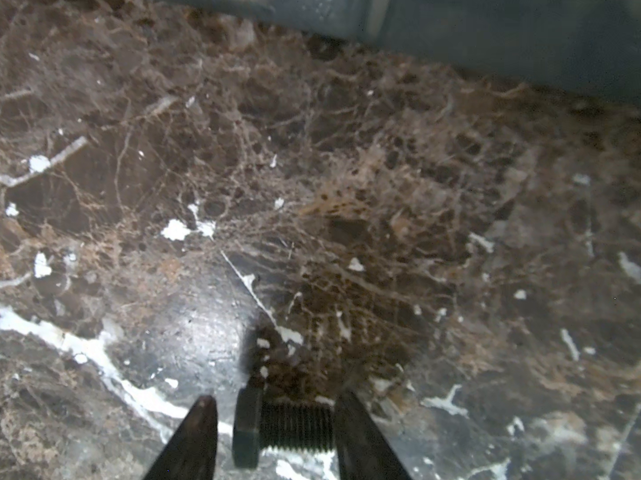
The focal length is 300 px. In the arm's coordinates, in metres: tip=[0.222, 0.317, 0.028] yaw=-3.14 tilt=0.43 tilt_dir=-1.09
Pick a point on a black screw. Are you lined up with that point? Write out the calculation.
Black screw: at (282, 425)
Where the gripper would land: (284, 378)
Gap right in the picture ≈ 0.001 m
Gap up in the picture ≈ -0.008 m
Picture right, in the arm's axes = (cos(yaw), sin(yaw)) = (cos(-3.14), sin(-3.14)) = (-1.000, -0.002)
Picture up, in the arm's axes = (-sin(yaw), cos(yaw)) = (0.002, -1.000)
Move = gap right × picture right + gap up × picture up = 0.001 × (-1.000, -0.002) + (-0.008) × (0.002, -1.000) = (-0.001, 0.008) m
New position = tip + move = (0.222, 0.317) + (-0.001, 0.008) = (0.221, 0.325) m
Distance to move = √((-0.001)² + 0.008²) = 0.008 m
Lined up (within 0.02 m)? 0.008 < 0.02, so yes
